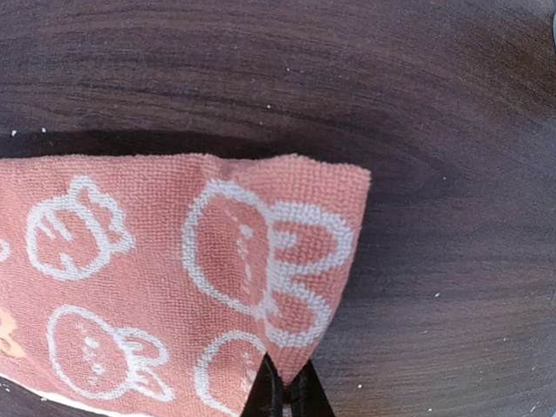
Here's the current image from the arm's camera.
Question: Estimate the distance that separates pixel <130, 177> and pixel <172, 328>. (in millimeters) A rough figure will do.
Answer: ~59 mm

Question: what is distance between pixel <527, 328> and pixel <161, 398>
(in millimeters) A rough figure will do.
Answer: ~218 mm

Question: Which one is less deep in the scene, pixel <527, 328> or pixel <237, 226>?
Answer: Pixel <237, 226>

Question: Does pixel <140, 316> sit beyond the 54 mm mark from the camera? Reply YES or NO.
Answer: YES

Question: Find the depth of pixel <161, 398>. (in millimeters) A rough figure will do.
Answer: ~108 mm

Question: Camera distance of pixel <130, 177>, in millimeters? A rough figure will do.
Answer: ~92 mm

